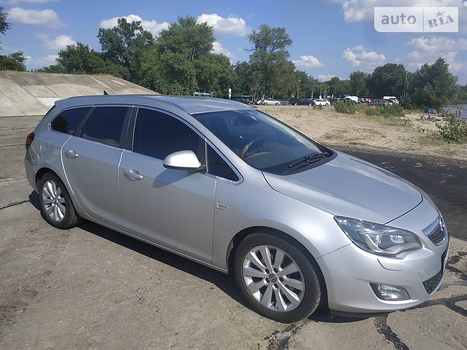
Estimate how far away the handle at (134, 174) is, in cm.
271.0
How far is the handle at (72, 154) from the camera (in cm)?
312.6
